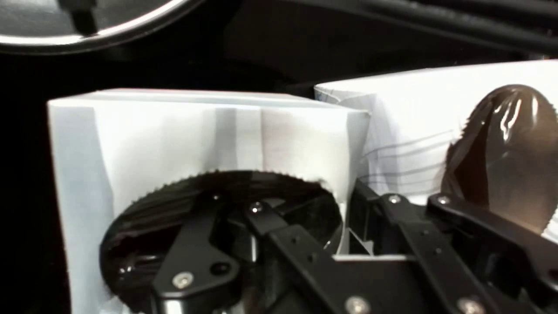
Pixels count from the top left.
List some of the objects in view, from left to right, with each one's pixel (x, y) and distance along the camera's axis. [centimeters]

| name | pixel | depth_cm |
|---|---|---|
| round silver-rimmed object | [37, 27] | 17.2 |
| white tissue box | [111, 148] | 11.0 |

